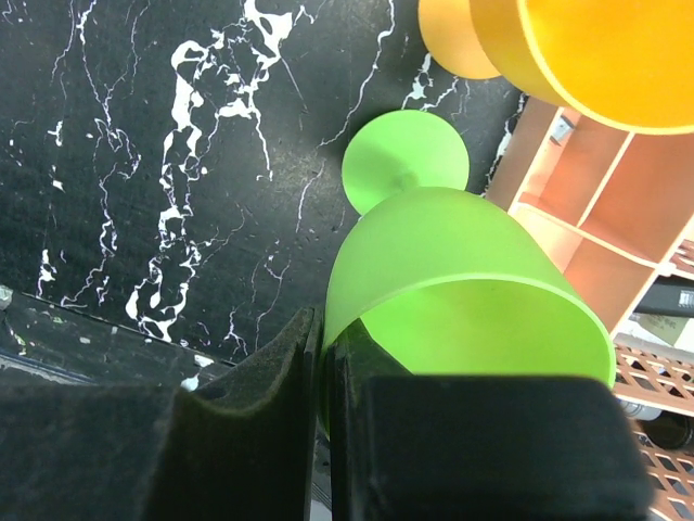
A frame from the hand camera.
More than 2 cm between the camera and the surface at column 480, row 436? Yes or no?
Yes
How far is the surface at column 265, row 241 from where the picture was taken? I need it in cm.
29.6
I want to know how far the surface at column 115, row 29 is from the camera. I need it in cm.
23.7
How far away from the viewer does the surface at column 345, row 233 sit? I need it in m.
0.293
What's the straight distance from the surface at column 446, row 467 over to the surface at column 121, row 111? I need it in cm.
28.9
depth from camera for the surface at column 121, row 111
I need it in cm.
25.6
